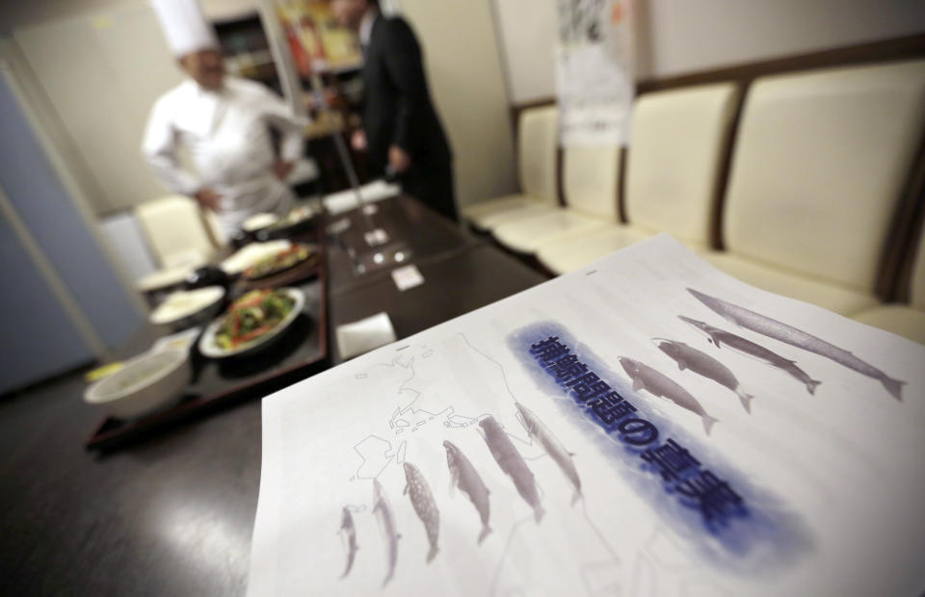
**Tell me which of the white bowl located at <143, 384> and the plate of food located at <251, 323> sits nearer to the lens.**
the white bowl

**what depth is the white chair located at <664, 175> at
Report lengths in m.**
approximately 1.471 metres

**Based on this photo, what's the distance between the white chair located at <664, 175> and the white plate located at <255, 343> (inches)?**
approximately 49.1 inches

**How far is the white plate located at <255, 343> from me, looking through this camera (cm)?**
approximately 75.0 centimetres

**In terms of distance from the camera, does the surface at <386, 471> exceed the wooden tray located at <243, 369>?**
no

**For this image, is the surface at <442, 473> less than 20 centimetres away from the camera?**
no

